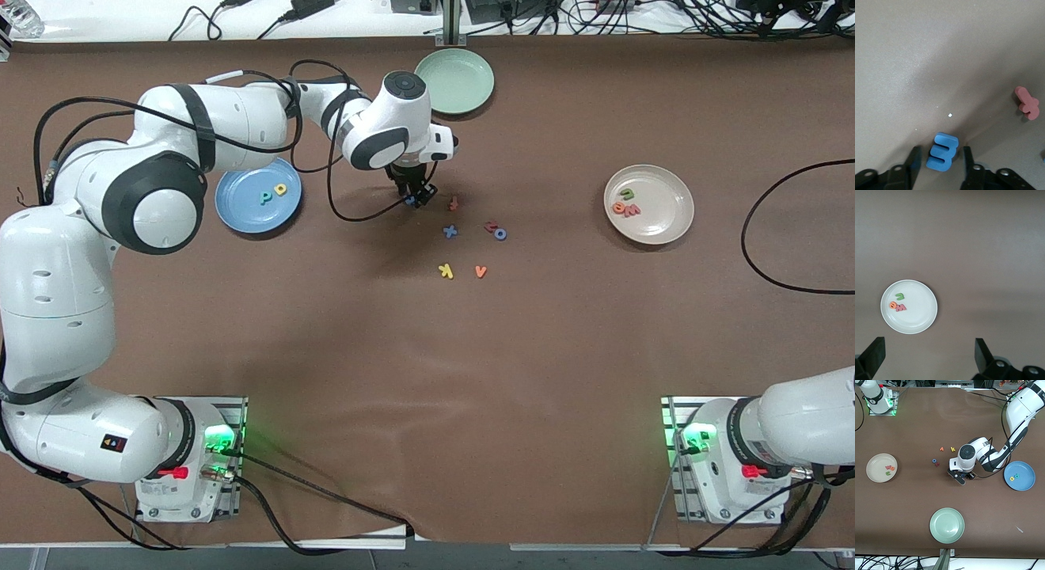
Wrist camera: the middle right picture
Tell me the distance from the camera to the beige plate at pixel x=918, y=317. I need it in centimetres. Use a full sentence.
Answer:
Along the camera's viewing axis, the beige plate at pixel x=918, y=317 is 55.5 cm out.
Tell me the distance from the camera to the surface at x=919, y=325. I need it in centimetres. Use a full sentence.
Answer:
Along the camera's viewing axis, the surface at x=919, y=325 is 55.8 cm out.
Tell me the distance from the camera to the surface at x=892, y=230. I need it in centimetres. Use a full sentence.
Answer:
Along the camera's viewing axis, the surface at x=892, y=230 is 50.1 cm out.
Tell me the distance from the camera to the surface at x=938, y=334. I need it in centimetres. Use a full sentence.
Answer:
Along the camera's viewing axis, the surface at x=938, y=334 is 57.7 cm out.
Tell me the distance from the camera to the surface at x=920, y=343. I need it in centimetres. Use a full sentence.
Answer:
Along the camera's viewing axis, the surface at x=920, y=343 is 58.0 cm out.
